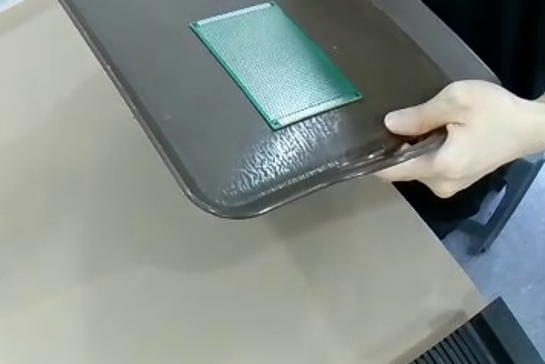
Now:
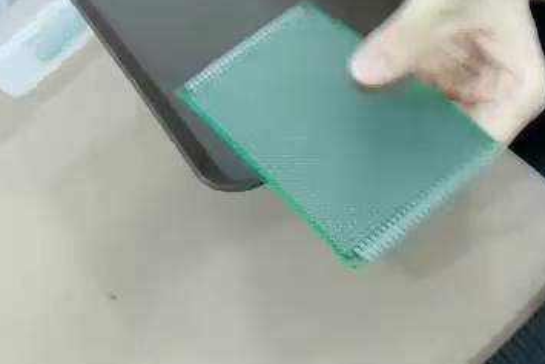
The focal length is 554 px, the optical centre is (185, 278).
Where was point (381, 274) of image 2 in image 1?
[266, 297]
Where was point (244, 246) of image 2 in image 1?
[136, 242]
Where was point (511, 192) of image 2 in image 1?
[408, 246]
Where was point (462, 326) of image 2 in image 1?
[337, 362]
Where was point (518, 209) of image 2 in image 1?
[409, 264]
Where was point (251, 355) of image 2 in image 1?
[124, 352]
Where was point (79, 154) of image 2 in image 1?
out of view
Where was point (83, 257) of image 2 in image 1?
out of view
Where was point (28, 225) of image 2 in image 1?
out of view
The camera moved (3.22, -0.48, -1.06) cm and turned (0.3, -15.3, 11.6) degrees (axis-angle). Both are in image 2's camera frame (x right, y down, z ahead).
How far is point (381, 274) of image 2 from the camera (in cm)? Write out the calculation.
In image 1: (266, 297)
Lens distortion: too large to triangulate
Depth by eye ~ 49.7 cm
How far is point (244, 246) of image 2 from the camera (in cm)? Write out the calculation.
In image 1: (136, 242)
Lens distortion: small
With the camera's turn undone = (136, 242) rotated by (-0.3, 15.3, -11.6) degrees = (278, 240)
Parallax in x = 278 - 244 = 34 px
Pixels from centre = 278 - 185 = 93 px
Depth = (focal length * move right - pixels from centre * move ahead) / parallax = (554 * 3.22 - 93 * (-1.06)) / 34 = (1783.88 - (-98.58)) / 34 = 1882.46 / 34 = 55.4 cm
